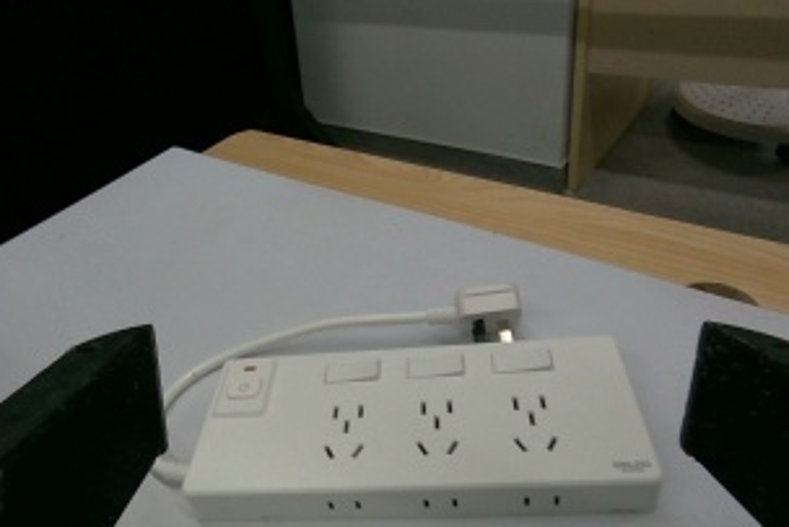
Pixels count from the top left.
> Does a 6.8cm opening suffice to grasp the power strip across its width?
No.
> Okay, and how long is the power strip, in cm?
20.9cm.
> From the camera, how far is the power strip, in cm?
26.2cm.
